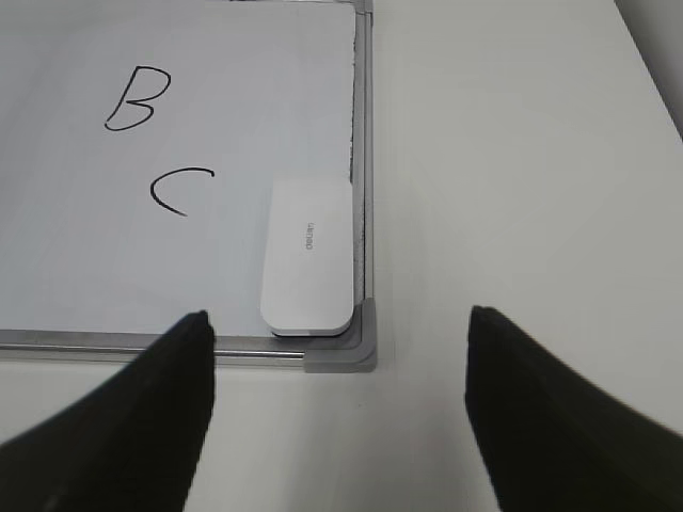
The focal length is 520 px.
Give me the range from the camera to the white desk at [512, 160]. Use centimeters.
46.3 centimeters
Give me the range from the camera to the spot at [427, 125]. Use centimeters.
49.1 centimeters
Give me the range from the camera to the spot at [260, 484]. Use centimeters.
30.8 centimeters
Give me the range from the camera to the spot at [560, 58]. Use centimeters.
55.0 centimeters
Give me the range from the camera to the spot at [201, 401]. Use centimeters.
10.8 centimeters
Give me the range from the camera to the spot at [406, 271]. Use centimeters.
39.5 centimeters
